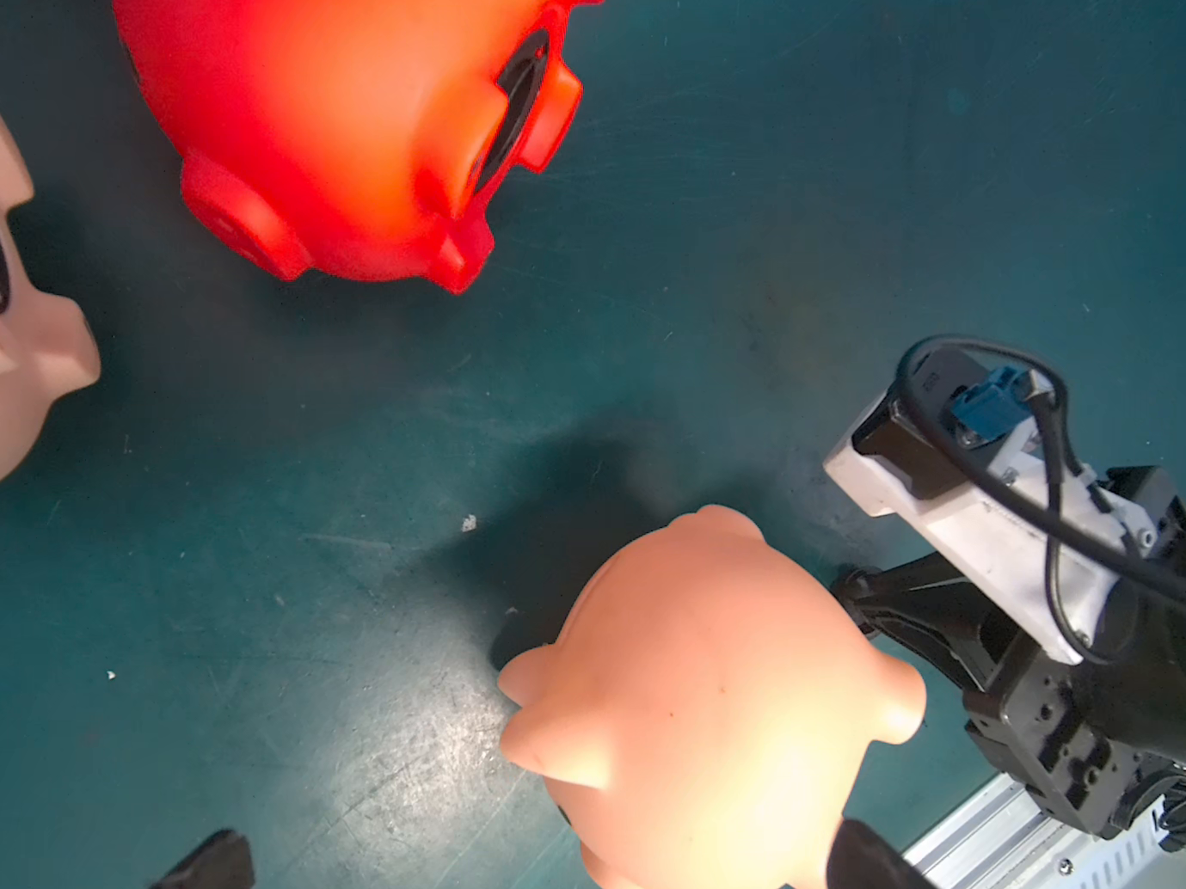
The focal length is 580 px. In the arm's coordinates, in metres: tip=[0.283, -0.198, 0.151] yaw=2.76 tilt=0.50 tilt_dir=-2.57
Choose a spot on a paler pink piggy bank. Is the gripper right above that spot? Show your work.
Paler pink piggy bank: pixel (707, 700)
Spot straight below the gripper: (430, 596)
Offset right in the picture ≈ 0.060 m
Offset up in the picture ≈ -0.007 m
Picture right, in the arm's axes = (cos(yaw), sin(yaw)) = (cos(2.76), sin(2.76)) = (-0.928, 0.372)
Picture up, in the arm's axes = (-sin(yaw), cos(yaw)) = (-0.372, -0.928)
Move = offset right × picture right + offset up × picture up = 0.060 × (-0.928, 0.372) + (-0.007) × (-0.372, -0.928) = (-0.053, 0.029) m
Goal = tip + move = (0.283, -0.198) + (-0.053, 0.029) = (0.230, -0.169) m
Length of the move = √((-0.053)² + 0.029²) = 0.060 m
Lined up (within 0.02 m)? 0.060 ≥ 0.02, so no
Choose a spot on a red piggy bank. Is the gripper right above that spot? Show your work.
Red piggy bank: pixel (351, 81)
Spot straight below the gripper: (430, 596)
Offset right in the picture ≈ -0.026 m
Offset up in the picture ≈ 0.126 m
Picture right, in the arm's axes = (cos(yaw), sin(yaw)) = (cos(2.76), sin(2.76)) = (-0.928, 0.372)
Picture up, in the arm's axes = (-sin(yaw), cos(yaw)) = (-0.372, -0.928)
Move = offset right × picture right + offset up × picture up = -0.026 × (-0.928, 0.372) + 0.126 × (-0.372, -0.928) = (-0.023, -0.127) m
Goal = tip + move = (0.283, -0.198) + (-0.023, -0.127) = (0.260, -0.325) m
Length of the move = √((-0.023)² + (-0.127)²) = 0.129 m
Lined up (within 0.02 m)? 0.129 ≥ 0.02, so no
